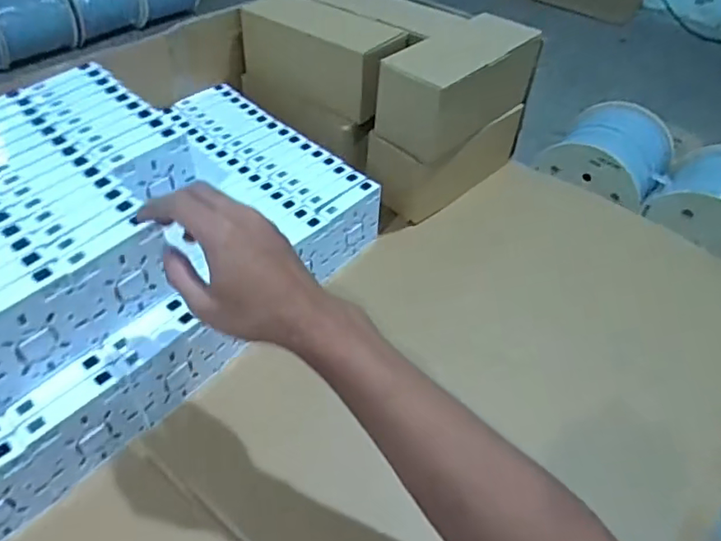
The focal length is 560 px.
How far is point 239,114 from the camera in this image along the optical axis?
0.766 meters

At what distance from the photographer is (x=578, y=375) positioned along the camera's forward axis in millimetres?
638

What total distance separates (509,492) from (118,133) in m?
0.487

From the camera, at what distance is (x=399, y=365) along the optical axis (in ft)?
1.219

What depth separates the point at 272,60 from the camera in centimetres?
78.6

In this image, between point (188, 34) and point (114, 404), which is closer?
point (114, 404)

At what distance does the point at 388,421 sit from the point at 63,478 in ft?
0.993

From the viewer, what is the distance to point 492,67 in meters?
0.661

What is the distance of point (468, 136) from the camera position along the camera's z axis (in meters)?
0.699

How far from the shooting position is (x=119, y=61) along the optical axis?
2.269ft

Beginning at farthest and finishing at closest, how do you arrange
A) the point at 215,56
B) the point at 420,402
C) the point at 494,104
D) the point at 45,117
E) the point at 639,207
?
the point at 639,207, the point at 215,56, the point at 494,104, the point at 45,117, the point at 420,402

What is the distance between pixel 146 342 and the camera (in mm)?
495

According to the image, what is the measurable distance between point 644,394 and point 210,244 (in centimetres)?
47.7

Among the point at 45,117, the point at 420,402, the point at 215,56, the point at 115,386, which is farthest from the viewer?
the point at 215,56

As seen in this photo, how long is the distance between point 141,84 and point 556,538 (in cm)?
67.7

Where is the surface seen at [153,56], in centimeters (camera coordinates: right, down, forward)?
(-26.3, -27.1, 71.0)

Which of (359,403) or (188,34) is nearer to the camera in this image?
(359,403)

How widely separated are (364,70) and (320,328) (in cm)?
43.3

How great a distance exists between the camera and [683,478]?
0.547 m

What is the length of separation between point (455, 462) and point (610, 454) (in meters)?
0.334

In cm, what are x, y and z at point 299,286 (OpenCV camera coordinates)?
(-4.0, 1.0, 36.2)

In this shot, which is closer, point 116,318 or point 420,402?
point 420,402

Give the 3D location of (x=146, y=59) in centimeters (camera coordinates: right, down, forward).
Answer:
(-27.0, -26.6, 70.6)
